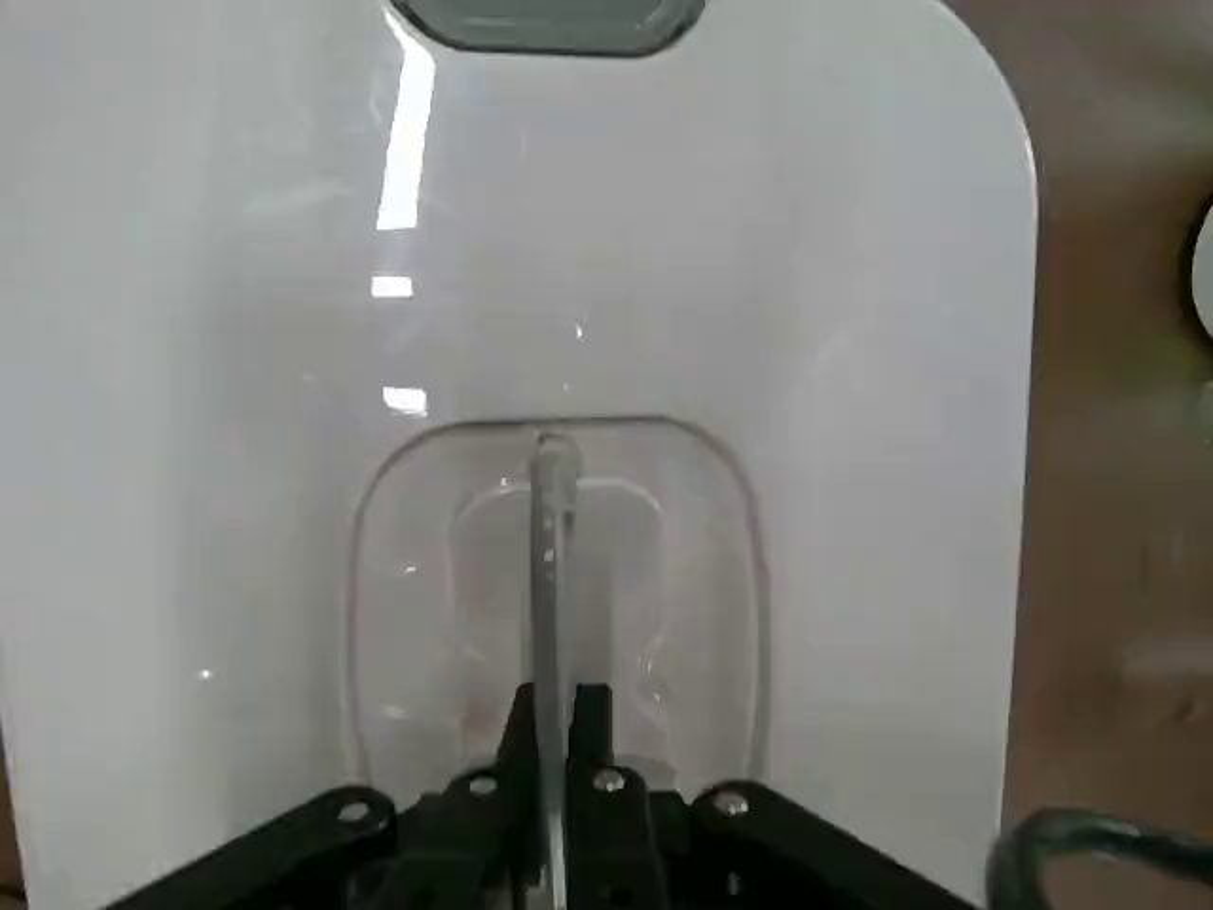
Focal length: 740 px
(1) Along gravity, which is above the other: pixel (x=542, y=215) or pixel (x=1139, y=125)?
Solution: pixel (x=542, y=215)
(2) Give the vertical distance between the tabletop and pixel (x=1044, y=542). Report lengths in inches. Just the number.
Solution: 0.0
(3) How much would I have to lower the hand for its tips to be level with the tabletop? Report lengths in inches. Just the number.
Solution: 12.3
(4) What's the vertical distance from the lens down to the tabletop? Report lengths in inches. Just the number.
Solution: 17.7
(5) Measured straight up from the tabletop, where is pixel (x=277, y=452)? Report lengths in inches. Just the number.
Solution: 11.5
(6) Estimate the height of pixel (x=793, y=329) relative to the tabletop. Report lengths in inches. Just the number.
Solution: 11.8
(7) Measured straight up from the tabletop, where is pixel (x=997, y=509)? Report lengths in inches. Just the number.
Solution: 12.1
